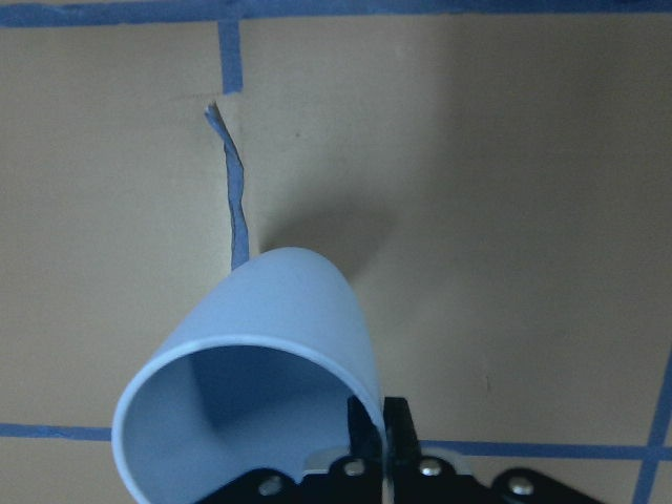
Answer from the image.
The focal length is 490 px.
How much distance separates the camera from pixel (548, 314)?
26.5 cm
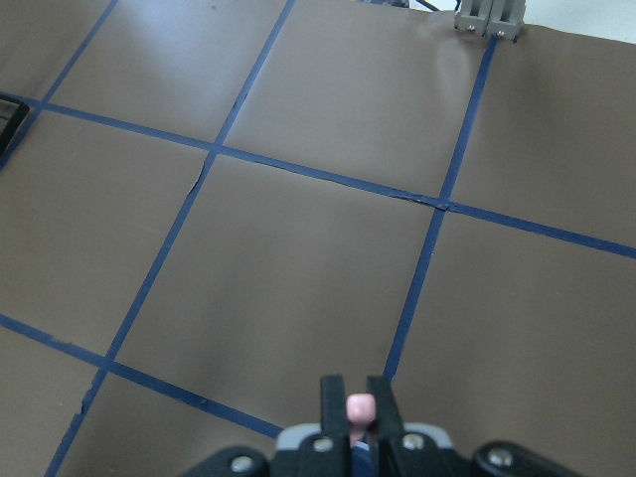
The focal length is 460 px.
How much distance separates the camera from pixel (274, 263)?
43.3 cm
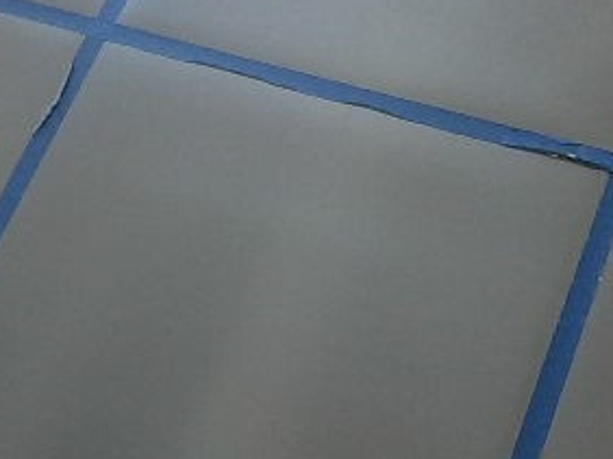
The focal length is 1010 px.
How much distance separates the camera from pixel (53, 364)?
40.5 cm
